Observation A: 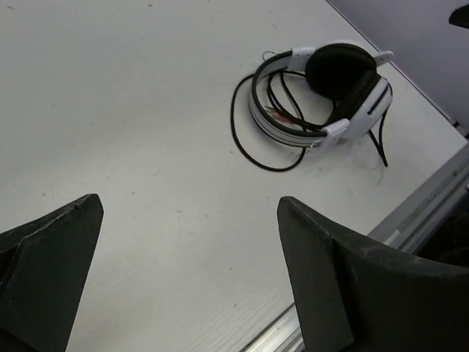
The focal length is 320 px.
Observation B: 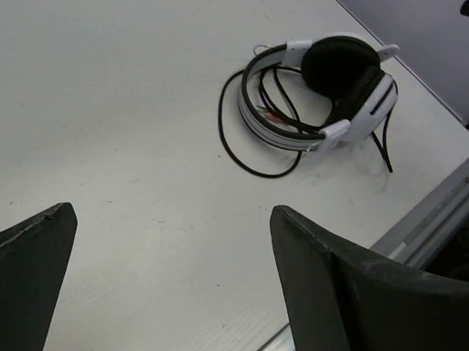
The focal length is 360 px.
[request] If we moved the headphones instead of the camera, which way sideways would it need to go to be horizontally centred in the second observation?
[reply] left
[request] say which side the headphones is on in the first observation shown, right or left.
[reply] right
